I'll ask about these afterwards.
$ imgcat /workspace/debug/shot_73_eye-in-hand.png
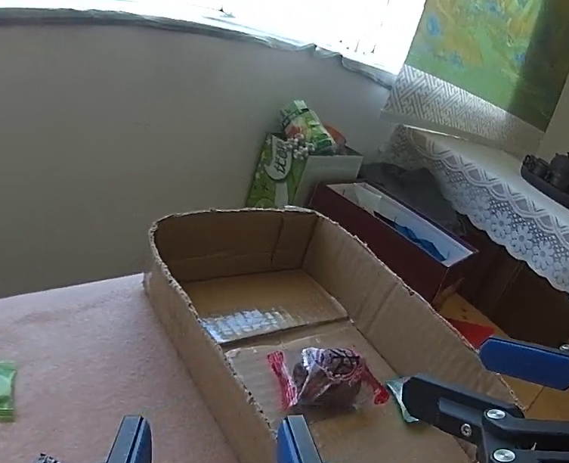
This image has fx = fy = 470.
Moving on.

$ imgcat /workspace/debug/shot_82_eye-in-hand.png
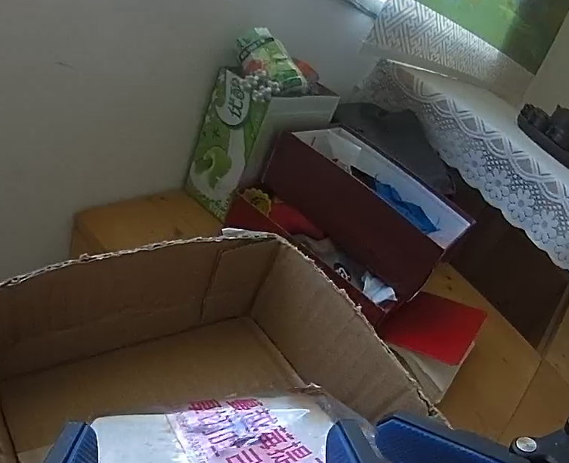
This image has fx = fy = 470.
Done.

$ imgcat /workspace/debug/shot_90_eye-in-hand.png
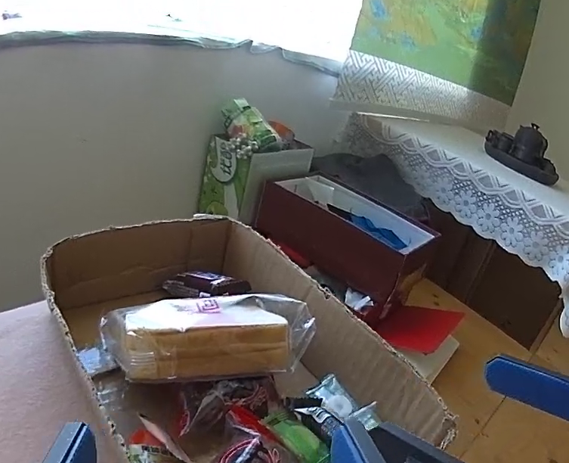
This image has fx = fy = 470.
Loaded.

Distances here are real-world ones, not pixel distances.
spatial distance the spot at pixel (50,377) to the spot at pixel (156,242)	13.9 centimetres
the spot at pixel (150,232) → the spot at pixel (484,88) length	174.7 centimetres
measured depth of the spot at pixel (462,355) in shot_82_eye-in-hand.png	64.3 centimetres
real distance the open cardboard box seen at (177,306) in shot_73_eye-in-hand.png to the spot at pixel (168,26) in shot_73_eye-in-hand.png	55.8 centimetres
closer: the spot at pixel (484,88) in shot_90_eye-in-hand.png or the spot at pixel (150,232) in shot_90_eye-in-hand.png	the spot at pixel (150,232) in shot_90_eye-in-hand.png
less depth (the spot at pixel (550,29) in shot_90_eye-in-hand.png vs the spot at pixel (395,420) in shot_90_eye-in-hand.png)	the spot at pixel (395,420) in shot_90_eye-in-hand.png
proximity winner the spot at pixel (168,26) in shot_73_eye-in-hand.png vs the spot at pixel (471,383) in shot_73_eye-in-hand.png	the spot at pixel (471,383) in shot_73_eye-in-hand.png
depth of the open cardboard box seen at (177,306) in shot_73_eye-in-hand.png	27.7 centimetres
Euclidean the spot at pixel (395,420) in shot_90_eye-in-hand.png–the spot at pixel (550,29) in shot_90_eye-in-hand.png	225.1 centimetres
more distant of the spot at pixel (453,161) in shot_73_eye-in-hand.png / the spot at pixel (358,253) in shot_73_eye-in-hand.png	the spot at pixel (453,161) in shot_73_eye-in-hand.png
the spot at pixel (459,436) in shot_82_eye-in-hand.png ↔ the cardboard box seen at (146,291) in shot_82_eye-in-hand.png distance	15.9 centimetres
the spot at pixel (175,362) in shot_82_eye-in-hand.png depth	23.3 centimetres
